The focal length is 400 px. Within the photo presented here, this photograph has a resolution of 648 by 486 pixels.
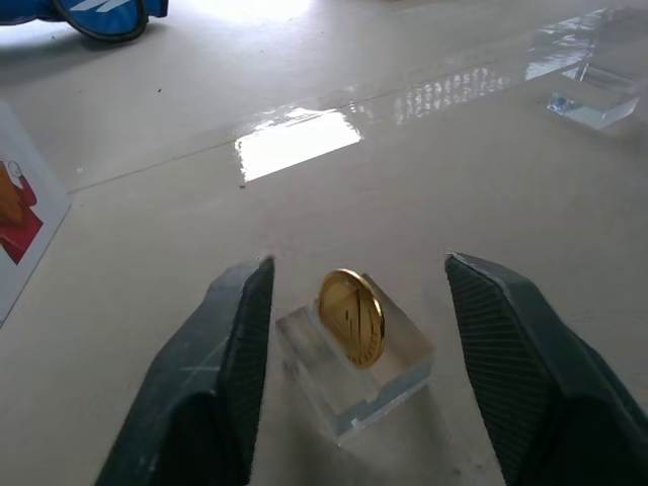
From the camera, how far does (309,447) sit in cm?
10.4

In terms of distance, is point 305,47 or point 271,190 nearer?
point 271,190

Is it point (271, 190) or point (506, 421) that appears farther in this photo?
point (271, 190)

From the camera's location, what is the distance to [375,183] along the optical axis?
0.612ft

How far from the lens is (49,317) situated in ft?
0.478

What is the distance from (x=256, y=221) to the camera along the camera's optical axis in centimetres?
17.6

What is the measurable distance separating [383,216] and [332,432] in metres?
0.092

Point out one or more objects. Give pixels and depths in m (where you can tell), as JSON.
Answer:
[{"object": "clear plastic block", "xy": [354, 372]}, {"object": "gold coin", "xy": [351, 316], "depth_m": 0.101}]

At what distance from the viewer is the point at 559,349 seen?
0.063 meters

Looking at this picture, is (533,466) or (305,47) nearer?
(533,466)

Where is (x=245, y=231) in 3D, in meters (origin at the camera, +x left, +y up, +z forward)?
(0.034, 0.005, 0.171)

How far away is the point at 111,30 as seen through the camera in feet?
1.084

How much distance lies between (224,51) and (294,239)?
0.235 metres

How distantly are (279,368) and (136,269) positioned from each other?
0.078m

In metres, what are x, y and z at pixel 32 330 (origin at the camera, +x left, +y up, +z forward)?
(0.105, -0.031, 0.141)

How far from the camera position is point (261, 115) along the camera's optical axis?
0.243 metres

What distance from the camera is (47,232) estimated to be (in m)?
0.176
